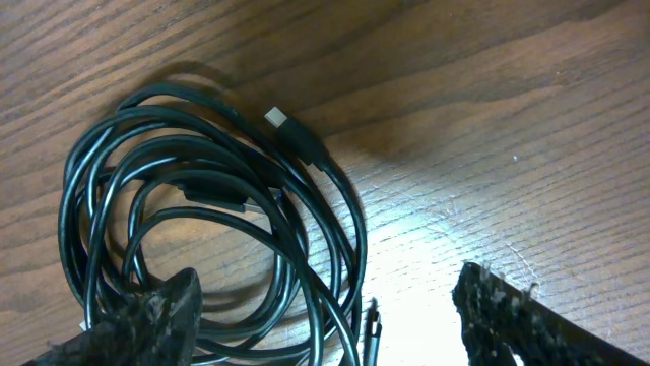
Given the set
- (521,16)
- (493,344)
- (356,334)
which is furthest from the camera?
(356,334)

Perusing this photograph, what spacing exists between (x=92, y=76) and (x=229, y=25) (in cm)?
7.1

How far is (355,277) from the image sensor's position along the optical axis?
0.147m

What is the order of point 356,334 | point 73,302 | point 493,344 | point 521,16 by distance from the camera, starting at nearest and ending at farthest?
point 493,344 < point 521,16 < point 356,334 < point 73,302

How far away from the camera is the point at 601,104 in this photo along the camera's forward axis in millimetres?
126

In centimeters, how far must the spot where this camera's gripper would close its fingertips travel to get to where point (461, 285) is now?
4.0

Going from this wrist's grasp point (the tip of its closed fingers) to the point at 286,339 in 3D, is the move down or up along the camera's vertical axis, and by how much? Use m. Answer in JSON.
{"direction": "down", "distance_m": 0.044}

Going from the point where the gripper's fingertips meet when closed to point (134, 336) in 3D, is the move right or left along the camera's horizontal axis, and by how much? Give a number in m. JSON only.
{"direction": "left", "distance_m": 0.036}

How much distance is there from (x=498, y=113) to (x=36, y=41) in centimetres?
20.9

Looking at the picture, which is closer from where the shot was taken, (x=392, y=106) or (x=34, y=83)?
(x=392, y=106)

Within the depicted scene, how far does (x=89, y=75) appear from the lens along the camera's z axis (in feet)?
0.501

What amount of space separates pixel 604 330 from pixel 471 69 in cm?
12.8

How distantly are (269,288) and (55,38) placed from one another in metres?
0.153

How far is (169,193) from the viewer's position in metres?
0.158

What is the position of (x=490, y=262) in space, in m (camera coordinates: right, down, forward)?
(0.074, 0.036, 0.144)

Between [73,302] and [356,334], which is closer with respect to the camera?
[356,334]

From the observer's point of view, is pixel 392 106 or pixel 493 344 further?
pixel 392 106

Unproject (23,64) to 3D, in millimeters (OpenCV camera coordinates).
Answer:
(-142, -56, 156)

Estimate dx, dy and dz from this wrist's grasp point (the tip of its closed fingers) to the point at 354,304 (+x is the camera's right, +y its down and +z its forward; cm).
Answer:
(1.5, 2.1, 5.5)

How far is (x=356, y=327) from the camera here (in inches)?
5.87

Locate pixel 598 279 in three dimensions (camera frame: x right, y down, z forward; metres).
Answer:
(0.118, 0.042, 0.139)

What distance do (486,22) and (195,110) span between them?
0.413 feet

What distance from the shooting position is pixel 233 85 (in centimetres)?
14.4

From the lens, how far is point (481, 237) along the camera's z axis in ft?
0.467

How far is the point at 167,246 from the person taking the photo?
6.46 inches

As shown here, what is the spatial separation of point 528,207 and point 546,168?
18 millimetres

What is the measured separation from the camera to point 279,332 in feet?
0.540
